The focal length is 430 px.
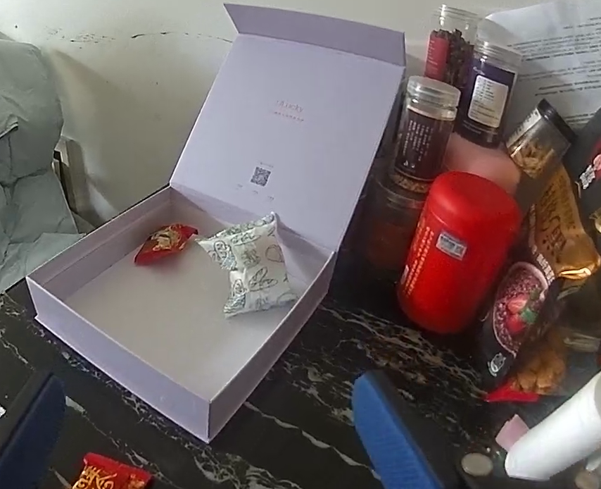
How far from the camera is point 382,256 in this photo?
1.666 feet

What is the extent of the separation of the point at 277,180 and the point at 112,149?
576mm

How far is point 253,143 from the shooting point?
0.491m

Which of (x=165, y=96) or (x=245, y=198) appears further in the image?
(x=165, y=96)

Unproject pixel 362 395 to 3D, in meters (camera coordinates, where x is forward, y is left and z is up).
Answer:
(0.112, -0.018, -0.040)

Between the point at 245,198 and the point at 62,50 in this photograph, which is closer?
the point at 245,198

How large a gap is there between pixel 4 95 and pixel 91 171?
29.2 cm

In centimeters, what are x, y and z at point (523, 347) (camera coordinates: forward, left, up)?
(37.4, -22.2, -9.5)

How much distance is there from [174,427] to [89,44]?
2.611 ft

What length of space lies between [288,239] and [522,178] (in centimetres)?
28.9

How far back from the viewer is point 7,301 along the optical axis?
1.274 ft

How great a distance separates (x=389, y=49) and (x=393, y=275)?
259 mm

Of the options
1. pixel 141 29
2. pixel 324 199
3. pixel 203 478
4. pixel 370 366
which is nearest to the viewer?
pixel 203 478

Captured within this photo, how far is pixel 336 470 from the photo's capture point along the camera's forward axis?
1.040 ft

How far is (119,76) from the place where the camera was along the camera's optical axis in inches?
30.46

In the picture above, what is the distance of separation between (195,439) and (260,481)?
0.211 feet

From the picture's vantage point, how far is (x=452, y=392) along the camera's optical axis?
0.398 meters

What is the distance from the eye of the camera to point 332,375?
397 millimetres

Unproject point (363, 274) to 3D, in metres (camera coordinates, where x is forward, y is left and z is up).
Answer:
(0.522, -0.077, -0.036)

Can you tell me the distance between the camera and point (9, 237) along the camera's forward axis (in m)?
0.790

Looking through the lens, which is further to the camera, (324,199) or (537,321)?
(324,199)

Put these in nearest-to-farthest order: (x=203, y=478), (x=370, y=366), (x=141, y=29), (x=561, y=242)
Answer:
1. (x=203, y=478)
2. (x=561, y=242)
3. (x=370, y=366)
4. (x=141, y=29)

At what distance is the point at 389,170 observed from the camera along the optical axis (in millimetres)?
487
